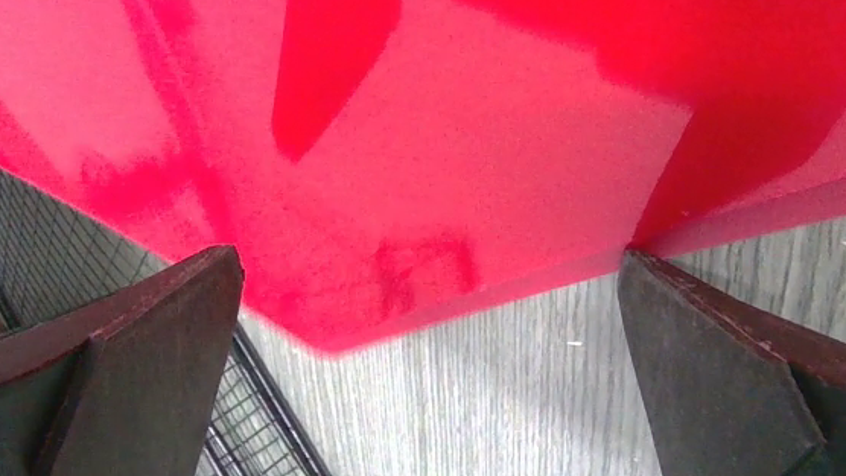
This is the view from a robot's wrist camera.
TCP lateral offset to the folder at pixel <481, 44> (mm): 13 to the right
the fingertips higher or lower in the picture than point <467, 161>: lower
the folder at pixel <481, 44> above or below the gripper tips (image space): above
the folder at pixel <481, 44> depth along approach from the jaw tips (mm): 42
